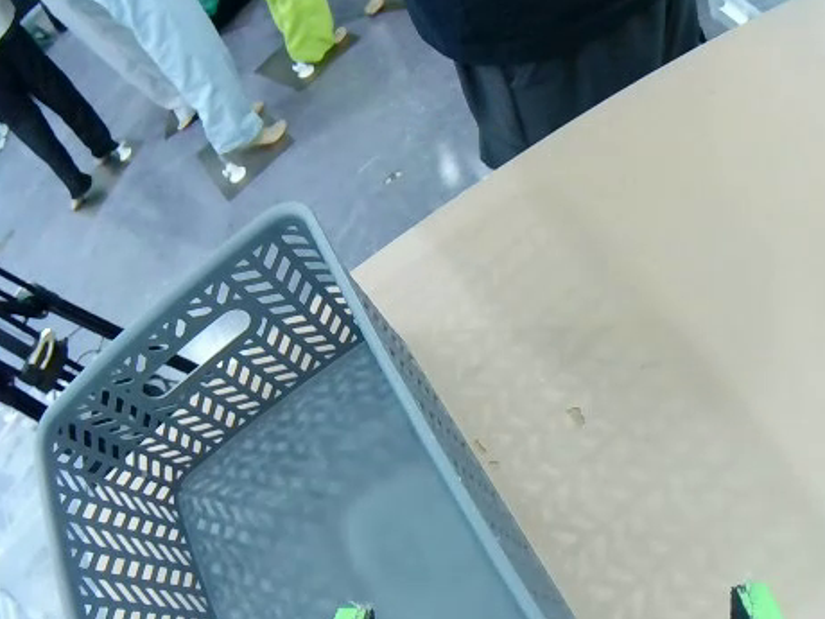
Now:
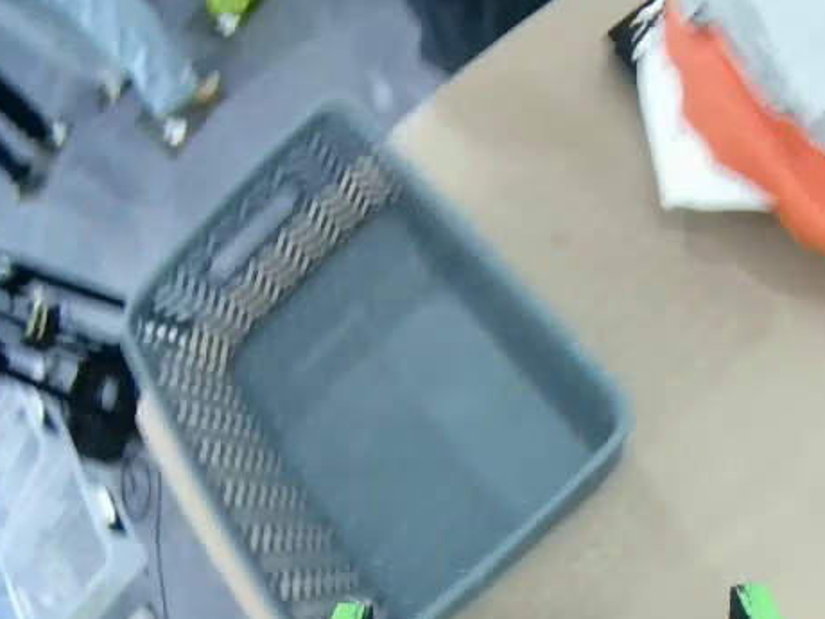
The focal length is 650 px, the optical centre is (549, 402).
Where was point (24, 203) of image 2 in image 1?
[79, 217]
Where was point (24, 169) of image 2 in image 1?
[85, 180]
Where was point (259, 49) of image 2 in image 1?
[330, 102]
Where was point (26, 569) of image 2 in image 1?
[17, 579]
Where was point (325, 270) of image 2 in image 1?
[291, 398]
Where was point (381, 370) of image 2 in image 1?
[332, 539]
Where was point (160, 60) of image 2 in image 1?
[224, 99]
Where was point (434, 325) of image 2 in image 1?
[403, 498]
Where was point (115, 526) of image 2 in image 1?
hidden
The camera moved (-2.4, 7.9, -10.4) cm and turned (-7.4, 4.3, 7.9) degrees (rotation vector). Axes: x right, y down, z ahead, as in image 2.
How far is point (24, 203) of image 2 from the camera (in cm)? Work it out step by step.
Same point in image 1: (79, 217)
Lens distortion: too large to triangulate
Depth by eye: about 192.0 cm
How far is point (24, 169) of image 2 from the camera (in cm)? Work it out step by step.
Same point in image 1: (85, 180)
Lens distortion: too large to triangulate
Depth by eye: about 186.8 cm
